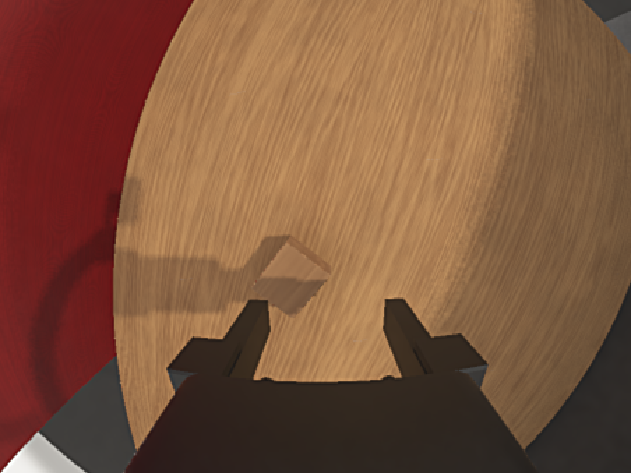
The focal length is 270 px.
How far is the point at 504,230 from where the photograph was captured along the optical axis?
197 millimetres

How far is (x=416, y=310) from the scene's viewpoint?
8.45 inches

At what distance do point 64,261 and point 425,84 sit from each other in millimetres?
715

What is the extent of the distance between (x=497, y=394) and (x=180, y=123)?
440mm

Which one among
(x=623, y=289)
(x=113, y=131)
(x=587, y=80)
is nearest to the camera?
(x=587, y=80)

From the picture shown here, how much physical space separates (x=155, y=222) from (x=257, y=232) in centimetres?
9.9

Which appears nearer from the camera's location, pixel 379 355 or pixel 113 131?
pixel 379 355

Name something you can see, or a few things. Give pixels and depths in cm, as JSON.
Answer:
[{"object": "block", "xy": [292, 278], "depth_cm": 18.9}]

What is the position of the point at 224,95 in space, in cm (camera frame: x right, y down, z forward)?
(-7.6, -11.5, 19.1)

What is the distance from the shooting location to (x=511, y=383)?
227 millimetres

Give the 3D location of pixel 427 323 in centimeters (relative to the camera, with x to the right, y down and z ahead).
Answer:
(10.0, 7.7, 21.6)

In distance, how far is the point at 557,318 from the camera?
0.209 m

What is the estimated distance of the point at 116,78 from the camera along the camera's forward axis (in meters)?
0.397

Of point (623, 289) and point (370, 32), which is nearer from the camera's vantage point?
point (370, 32)

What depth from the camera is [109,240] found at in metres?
0.574

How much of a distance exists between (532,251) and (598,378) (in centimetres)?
32.7

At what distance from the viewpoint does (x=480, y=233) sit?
0.199 meters

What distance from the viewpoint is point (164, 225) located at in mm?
214
